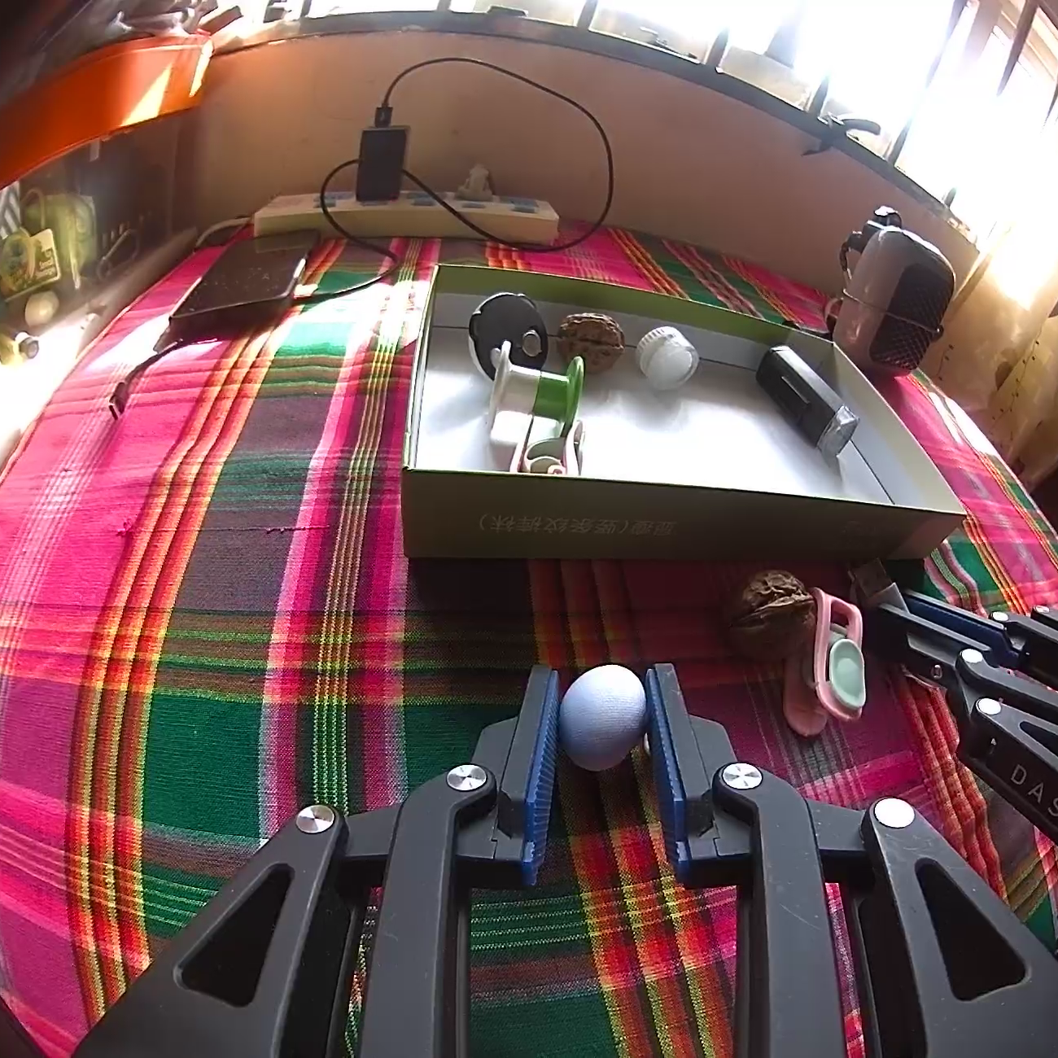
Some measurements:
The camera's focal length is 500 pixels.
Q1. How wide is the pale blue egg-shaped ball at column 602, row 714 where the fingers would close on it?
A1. 2.5 centimeters

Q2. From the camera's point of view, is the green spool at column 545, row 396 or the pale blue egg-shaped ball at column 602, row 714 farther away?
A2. The green spool

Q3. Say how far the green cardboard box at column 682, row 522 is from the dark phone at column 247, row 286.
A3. 27.2 centimeters

